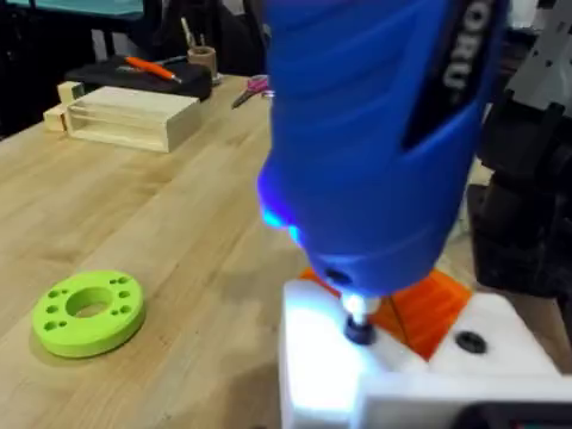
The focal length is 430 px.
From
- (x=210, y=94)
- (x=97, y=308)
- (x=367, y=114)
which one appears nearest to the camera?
(x=367, y=114)

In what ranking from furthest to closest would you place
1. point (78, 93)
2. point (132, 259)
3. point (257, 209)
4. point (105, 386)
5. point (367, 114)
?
point (78, 93) > point (257, 209) > point (132, 259) > point (105, 386) > point (367, 114)

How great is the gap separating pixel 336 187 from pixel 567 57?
362 mm

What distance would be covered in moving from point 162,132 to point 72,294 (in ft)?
1.10

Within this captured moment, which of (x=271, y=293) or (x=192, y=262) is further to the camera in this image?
(x=192, y=262)

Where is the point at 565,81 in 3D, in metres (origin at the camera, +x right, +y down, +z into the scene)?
(0.233, -0.111, 0.376)

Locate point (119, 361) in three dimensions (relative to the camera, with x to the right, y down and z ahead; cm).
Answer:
(-13.1, 11.5, 33.3)

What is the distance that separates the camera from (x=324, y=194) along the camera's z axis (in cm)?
11.6

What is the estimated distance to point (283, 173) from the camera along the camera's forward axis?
12.0cm

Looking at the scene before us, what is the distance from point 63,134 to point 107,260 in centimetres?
36.8

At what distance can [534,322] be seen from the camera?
1.286ft

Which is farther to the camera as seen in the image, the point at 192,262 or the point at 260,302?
the point at 192,262

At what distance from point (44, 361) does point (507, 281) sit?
0.41 metres

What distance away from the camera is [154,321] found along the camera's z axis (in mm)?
369

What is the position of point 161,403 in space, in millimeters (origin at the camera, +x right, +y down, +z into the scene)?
(-89, 135, 305)

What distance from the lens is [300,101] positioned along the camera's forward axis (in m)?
0.11

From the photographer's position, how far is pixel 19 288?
39.5 centimetres

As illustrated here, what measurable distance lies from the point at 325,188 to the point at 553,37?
371 mm

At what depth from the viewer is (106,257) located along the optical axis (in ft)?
1.44

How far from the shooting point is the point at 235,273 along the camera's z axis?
0.43m

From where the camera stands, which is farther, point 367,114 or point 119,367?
point 119,367

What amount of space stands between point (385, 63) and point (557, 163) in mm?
375

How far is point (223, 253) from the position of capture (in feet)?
1.49
